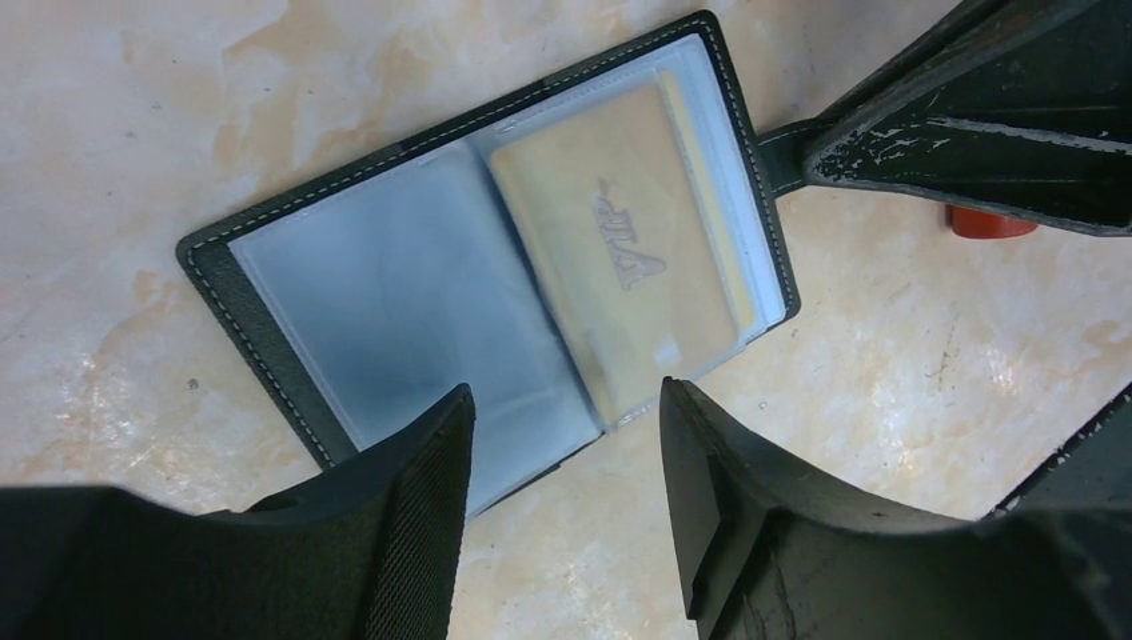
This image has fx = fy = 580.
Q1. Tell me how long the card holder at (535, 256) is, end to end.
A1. 0.155 m

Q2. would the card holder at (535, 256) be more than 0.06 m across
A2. yes

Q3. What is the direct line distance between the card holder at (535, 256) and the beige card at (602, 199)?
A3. 0.026 m

